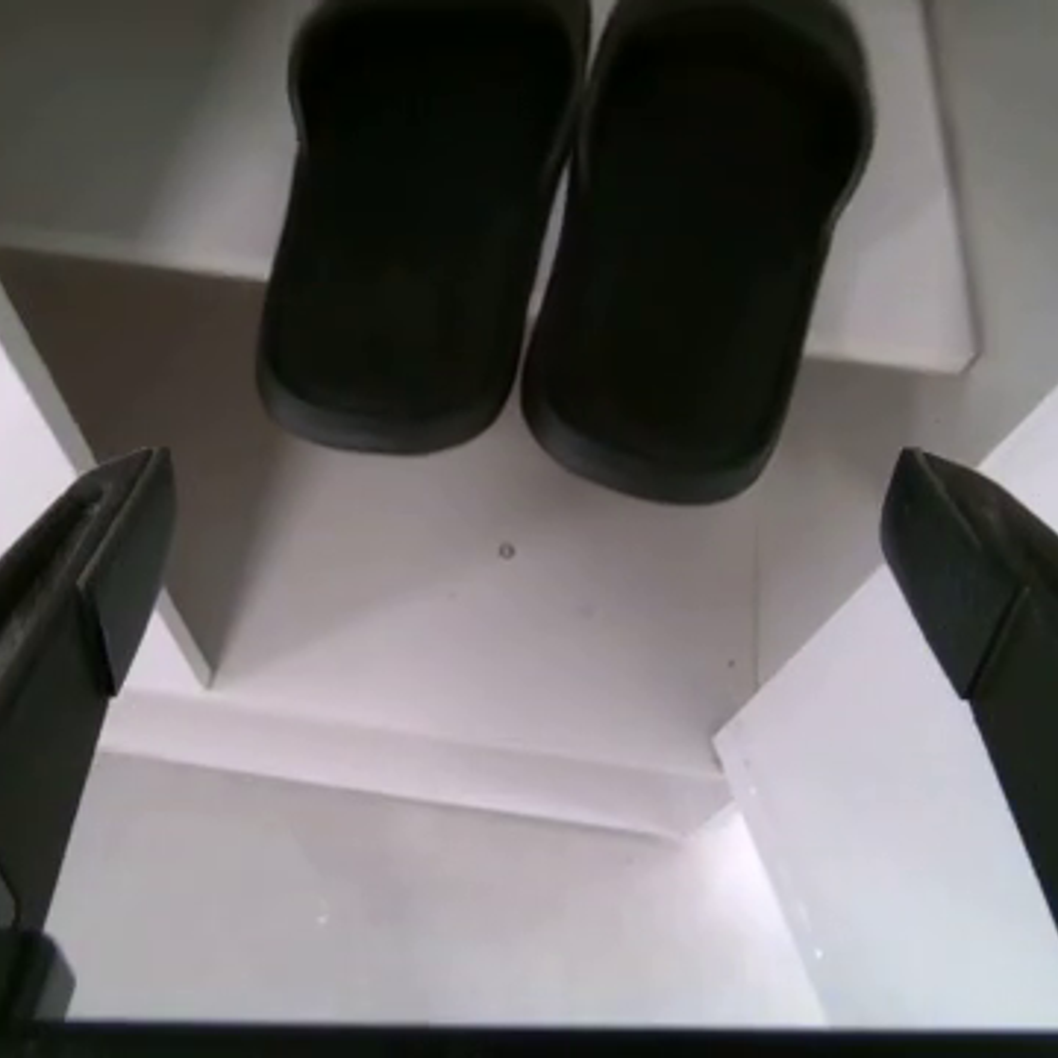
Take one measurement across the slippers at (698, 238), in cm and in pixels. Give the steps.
Real size ≈ 7.6 cm
Edges: (564, 200), (821, 274)
Size in pixels = √((821 − 564)² + (274 − 200)²) = 267 px
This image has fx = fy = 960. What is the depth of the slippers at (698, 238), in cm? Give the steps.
Depth = focal length × real size / size in pixels = 960 × 7.6 / 267 = 27.3 cm
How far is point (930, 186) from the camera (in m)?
0.31
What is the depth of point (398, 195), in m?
0.28
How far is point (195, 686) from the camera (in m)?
0.48
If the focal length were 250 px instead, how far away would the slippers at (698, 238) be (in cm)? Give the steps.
Depth = focal length × real size / size in pixels = 250 × 7.6 / 267 = 7.1 cm
